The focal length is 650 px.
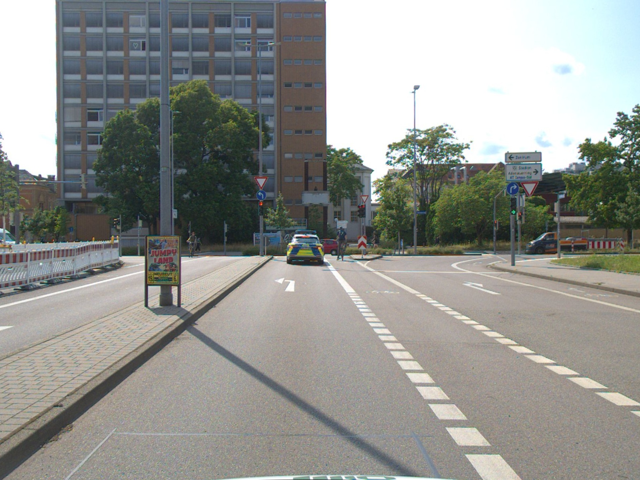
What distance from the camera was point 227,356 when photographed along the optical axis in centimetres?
817

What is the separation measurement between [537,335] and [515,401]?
4.64 meters

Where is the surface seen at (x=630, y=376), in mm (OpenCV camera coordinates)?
(3578, 1496, 7510)

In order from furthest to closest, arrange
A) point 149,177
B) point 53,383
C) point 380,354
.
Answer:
point 149,177 > point 380,354 > point 53,383

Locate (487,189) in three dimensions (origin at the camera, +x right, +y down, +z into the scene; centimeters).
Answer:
(1760, -504, 6803)

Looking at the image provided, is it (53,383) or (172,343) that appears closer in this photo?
(53,383)

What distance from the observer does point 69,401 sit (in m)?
5.44

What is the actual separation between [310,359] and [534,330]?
15.5ft

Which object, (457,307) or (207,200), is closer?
(457,307)

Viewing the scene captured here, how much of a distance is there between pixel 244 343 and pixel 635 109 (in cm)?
7523

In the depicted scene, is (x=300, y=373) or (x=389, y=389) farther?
(x=300, y=373)

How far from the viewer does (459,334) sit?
1051cm

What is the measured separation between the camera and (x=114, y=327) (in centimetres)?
946

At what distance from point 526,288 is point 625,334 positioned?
8779mm

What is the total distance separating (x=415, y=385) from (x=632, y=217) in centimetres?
6275

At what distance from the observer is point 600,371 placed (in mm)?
7777

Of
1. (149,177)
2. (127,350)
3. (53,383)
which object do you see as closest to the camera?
(53,383)

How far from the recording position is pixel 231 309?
1300 centimetres

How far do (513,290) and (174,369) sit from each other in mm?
13480

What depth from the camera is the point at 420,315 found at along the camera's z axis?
12.7m

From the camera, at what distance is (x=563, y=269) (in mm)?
26553

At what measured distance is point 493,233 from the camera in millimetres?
78286

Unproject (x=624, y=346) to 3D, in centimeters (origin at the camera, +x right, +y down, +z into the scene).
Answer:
(447, 149, 957)
